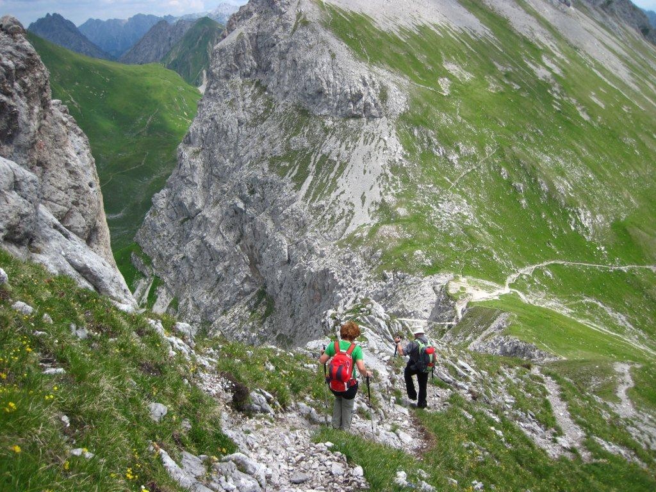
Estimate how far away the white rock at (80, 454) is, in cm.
611.3
